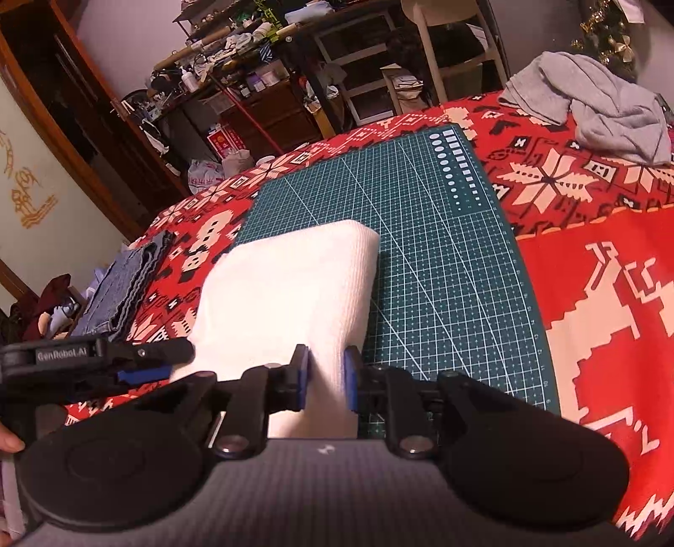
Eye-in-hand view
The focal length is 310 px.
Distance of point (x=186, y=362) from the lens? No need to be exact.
194 millimeters.
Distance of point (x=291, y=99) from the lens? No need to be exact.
1511 millimeters.
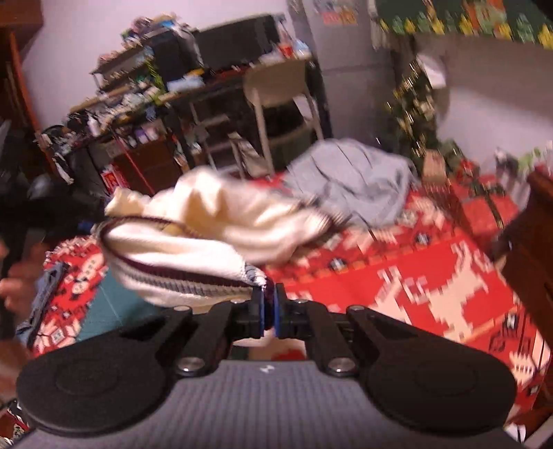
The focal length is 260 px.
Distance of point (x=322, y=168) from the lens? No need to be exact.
467 millimeters.
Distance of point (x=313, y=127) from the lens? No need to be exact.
1150 millimeters.
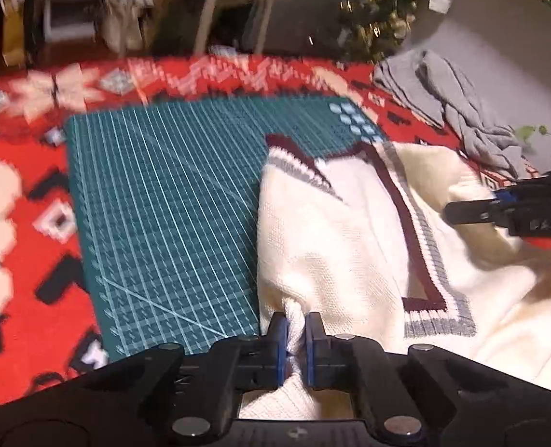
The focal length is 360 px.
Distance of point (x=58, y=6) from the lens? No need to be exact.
1182 millimeters.
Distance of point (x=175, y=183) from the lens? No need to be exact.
233 millimeters.
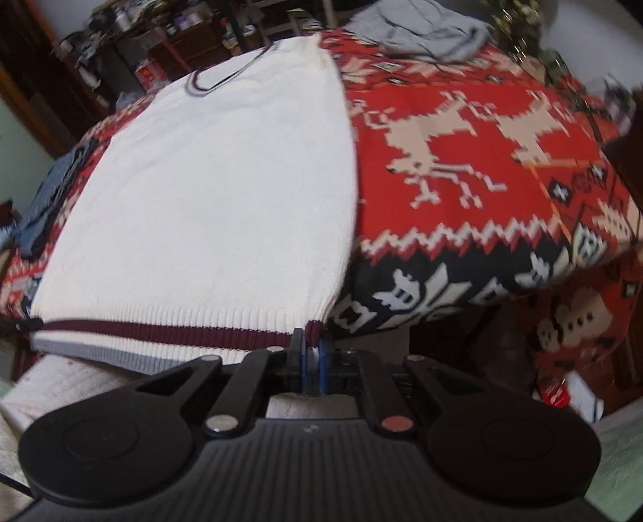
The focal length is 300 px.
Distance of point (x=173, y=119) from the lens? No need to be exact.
380 millimeters.
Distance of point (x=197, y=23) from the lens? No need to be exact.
1250 millimeters.
